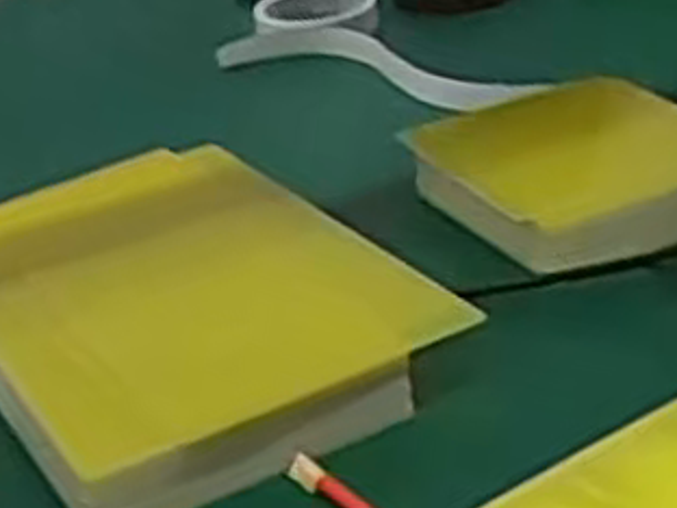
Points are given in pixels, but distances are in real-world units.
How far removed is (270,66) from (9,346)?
1.325ft

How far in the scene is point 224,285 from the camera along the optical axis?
2.217ft

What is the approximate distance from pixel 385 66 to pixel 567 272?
31.2 cm

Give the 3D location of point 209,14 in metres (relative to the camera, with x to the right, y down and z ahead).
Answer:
(-0.096, -0.179, 1.110)

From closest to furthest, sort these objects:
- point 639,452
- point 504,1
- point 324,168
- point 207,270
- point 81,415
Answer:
point 639,452, point 81,415, point 207,270, point 324,168, point 504,1

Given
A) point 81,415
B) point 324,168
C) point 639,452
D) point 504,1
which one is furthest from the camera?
point 504,1

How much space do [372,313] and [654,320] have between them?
0.132 meters

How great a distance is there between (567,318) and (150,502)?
211 mm

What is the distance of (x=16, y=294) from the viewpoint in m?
0.693

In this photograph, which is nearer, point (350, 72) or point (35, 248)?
point (35, 248)

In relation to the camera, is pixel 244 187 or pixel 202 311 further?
pixel 244 187

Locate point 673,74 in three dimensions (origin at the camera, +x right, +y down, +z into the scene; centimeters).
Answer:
(22.3, -11.9, 99.2)

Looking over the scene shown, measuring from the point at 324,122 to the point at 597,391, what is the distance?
360mm

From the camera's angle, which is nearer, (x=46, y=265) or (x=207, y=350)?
(x=207, y=350)

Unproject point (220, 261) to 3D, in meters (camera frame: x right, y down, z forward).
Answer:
(-0.054, 0.003, 0.693)

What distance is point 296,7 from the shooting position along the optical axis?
106.1 cm

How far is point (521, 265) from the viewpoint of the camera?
73.1cm

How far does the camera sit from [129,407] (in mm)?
611

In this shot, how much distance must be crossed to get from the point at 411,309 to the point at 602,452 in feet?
0.986

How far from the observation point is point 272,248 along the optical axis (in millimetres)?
702

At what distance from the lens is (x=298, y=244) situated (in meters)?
0.704

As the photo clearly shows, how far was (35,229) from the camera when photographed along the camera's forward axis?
73.4cm

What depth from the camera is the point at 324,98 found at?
3.227 feet
